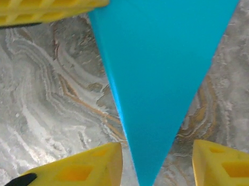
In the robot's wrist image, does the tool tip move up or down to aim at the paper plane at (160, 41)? up
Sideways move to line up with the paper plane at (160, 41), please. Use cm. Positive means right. 0.2
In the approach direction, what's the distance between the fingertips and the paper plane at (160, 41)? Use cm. 5.5
